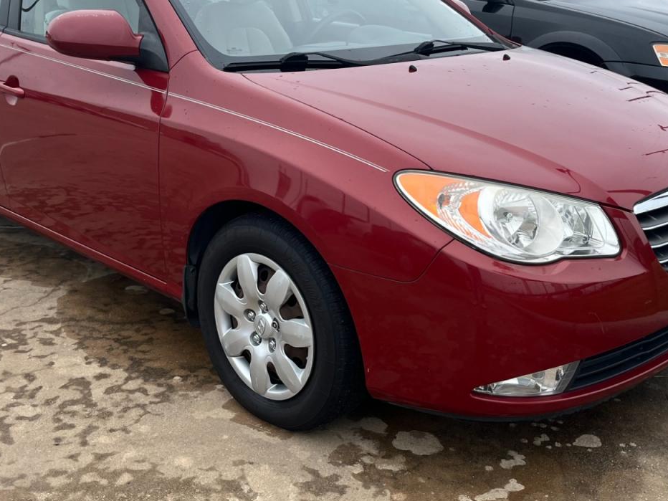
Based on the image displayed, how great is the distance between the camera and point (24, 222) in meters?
3.95

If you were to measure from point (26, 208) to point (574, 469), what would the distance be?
2462mm

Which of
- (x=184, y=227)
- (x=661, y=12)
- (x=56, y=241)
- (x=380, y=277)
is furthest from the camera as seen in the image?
(x=661, y=12)

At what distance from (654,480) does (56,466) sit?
1.81m

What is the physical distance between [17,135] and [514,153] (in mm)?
2151

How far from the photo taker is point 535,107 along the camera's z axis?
9.60 ft

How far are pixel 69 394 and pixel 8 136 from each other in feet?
4.02

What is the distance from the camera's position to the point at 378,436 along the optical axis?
2993mm

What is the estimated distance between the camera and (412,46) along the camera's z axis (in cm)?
350

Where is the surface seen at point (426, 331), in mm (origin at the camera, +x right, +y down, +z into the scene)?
(253, 221, 2502)

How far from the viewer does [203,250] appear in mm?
3097

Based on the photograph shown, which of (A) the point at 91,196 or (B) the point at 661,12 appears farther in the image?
(B) the point at 661,12

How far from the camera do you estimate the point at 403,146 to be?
2.55 meters

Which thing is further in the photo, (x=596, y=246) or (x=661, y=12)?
(x=661, y=12)

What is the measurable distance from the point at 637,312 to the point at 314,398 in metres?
0.98

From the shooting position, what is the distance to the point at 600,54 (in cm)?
602

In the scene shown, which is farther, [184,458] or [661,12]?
[661,12]

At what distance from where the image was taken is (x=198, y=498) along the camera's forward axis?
2635mm

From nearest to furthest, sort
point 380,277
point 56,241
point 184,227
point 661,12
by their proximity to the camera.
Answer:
1. point 380,277
2. point 184,227
3. point 56,241
4. point 661,12

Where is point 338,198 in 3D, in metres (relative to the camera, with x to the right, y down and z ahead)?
(0.01, -0.15, 2.52)

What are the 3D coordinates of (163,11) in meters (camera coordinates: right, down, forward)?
(-0.60, -0.84, 3.14)

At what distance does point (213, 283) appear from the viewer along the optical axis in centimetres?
302

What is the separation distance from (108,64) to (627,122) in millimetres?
1831
